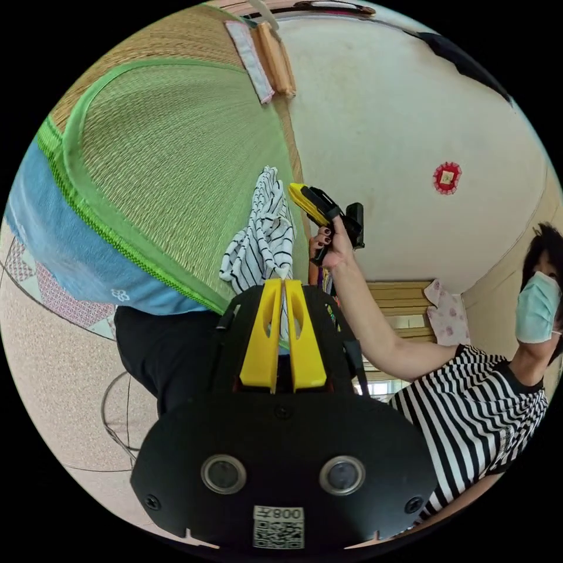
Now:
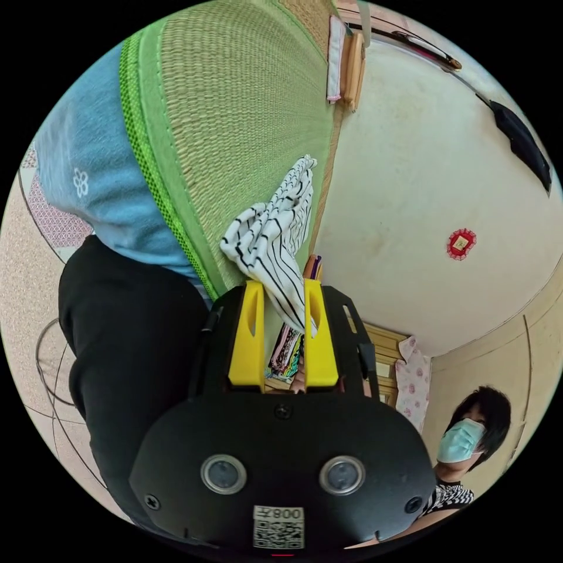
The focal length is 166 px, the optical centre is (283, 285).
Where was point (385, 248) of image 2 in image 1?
[376, 207]
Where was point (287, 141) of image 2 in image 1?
[241, 174]
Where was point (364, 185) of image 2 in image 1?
[333, 156]
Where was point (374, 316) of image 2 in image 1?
[389, 272]
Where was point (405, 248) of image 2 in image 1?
[395, 200]
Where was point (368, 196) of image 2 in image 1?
[341, 165]
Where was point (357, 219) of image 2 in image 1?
[340, 190]
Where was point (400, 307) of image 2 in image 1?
[412, 256]
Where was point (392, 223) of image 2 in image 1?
[373, 181]
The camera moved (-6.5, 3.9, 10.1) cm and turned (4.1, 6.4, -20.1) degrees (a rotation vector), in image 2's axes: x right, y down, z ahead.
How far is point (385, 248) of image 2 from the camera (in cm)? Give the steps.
Match in image 1: (376, 207)
Lens distortion: too large to triangulate
Depth ≈ 171.8 cm
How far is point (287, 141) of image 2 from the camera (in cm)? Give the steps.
Match in image 1: (241, 174)
Lens distortion: too large to triangulate
Depth ≈ 32.7 cm
